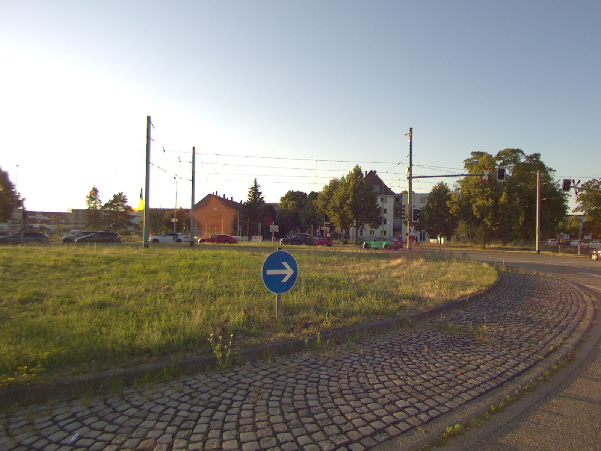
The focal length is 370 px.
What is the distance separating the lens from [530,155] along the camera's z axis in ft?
161

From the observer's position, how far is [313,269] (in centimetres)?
1086

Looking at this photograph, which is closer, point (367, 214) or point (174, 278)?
point (174, 278)

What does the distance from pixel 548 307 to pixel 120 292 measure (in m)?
7.95

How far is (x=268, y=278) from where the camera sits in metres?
5.21

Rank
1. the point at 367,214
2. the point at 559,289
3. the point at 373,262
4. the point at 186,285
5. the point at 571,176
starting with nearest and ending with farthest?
the point at 186,285 < the point at 559,289 < the point at 373,262 < the point at 571,176 < the point at 367,214

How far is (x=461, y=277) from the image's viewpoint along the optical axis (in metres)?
9.98

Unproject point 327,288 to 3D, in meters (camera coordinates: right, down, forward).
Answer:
(0.55, 1.24, 7.47)

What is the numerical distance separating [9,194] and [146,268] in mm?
69465

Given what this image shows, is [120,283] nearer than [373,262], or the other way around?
[120,283]

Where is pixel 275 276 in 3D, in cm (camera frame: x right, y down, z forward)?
(-34, 70, 526)

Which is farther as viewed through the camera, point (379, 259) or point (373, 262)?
point (379, 259)

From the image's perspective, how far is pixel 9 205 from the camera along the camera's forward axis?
59.6 metres

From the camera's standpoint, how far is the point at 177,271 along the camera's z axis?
9.40 m

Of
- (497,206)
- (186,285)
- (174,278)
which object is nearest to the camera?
(186,285)

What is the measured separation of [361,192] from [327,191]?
12.1m

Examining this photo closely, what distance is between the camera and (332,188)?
59.4 meters

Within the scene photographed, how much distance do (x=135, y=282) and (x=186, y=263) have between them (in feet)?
10.0

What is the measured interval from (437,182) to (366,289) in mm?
57851

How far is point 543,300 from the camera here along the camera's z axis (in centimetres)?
743

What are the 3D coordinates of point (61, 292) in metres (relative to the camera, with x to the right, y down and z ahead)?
(-3.97, 1.08, 6.41)

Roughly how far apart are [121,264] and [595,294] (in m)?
12.4

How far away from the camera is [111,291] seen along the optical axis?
260 inches
